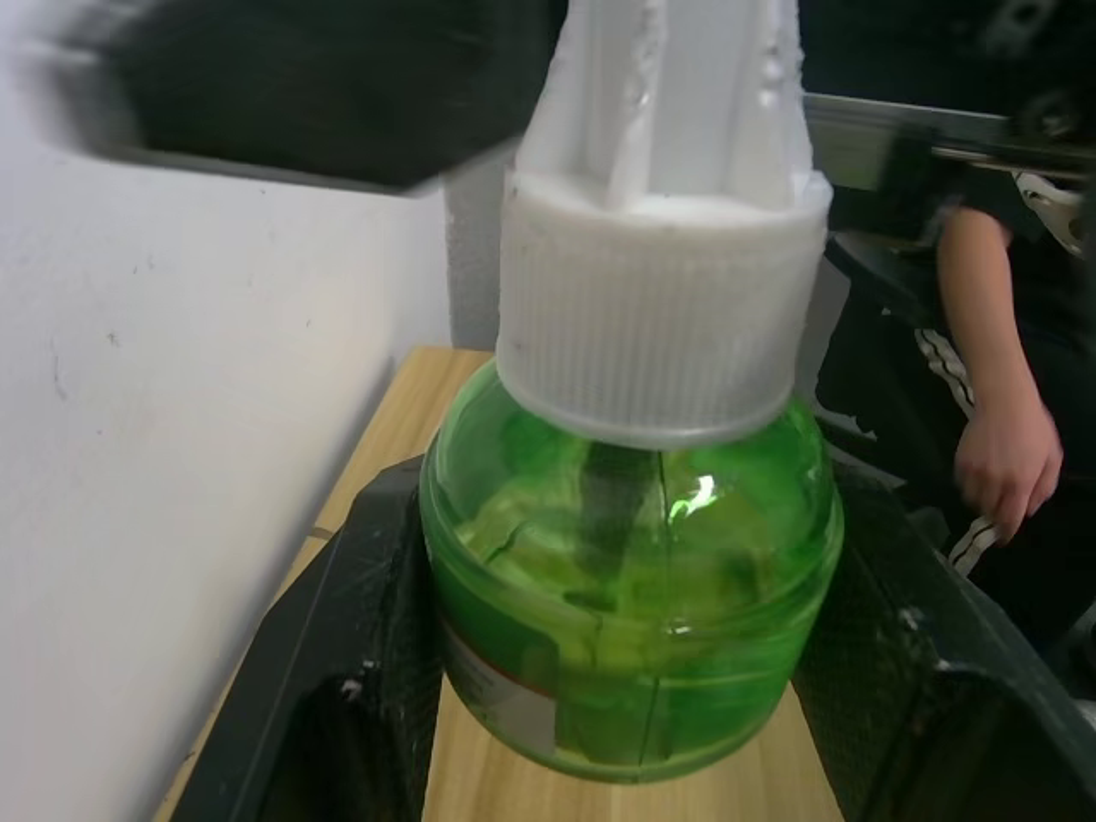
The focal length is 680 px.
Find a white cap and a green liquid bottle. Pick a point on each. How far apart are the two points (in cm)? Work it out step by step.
White cap: at (629, 238), depth: about 5.2 cm
Green liquid bottle: at (569, 641), depth: about 6.0 cm
Offset across the image: about 3.4 cm
Depth offset = 6.0 - 5.2 = 0.8 cm
Total distance = sqrt(offset across the image^2 + depth offset^2) = sqrt(3.4^2 + 0.8^2) = 3.5 cm
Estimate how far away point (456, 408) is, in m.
0.071
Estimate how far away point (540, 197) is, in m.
0.054
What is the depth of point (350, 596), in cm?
6.2
